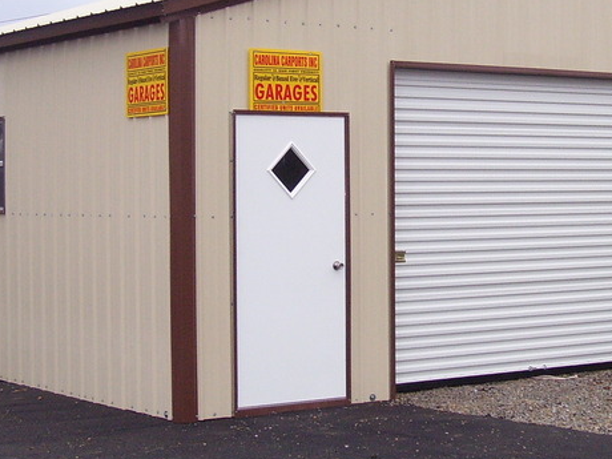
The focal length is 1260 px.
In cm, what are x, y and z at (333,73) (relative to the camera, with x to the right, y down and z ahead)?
(22, -127, 1029)

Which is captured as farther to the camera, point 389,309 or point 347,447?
point 389,309

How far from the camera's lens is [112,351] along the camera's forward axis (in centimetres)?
1056

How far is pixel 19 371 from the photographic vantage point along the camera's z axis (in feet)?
39.4

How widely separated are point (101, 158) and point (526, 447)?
431cm

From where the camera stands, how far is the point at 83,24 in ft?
35.2

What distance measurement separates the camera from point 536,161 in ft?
38.2

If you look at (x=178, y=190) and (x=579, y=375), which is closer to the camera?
(x=178, y=190)

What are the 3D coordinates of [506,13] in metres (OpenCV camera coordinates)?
(1.81, -1.95, 11.25)

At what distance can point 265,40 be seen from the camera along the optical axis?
996 cm

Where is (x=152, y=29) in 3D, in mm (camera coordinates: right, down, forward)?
(-1212, -1575, 9967)

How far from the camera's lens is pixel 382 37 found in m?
10.6

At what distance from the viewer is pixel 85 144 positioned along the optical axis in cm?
1091

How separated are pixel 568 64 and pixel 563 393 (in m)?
3.05

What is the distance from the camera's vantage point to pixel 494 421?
973 cm

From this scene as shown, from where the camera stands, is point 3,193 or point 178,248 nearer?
point 178,248

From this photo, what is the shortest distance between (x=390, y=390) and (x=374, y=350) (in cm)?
37

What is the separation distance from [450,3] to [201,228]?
121 inches

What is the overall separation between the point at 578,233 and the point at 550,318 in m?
0.88

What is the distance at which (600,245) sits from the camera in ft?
39.6

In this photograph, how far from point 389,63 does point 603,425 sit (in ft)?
11.2
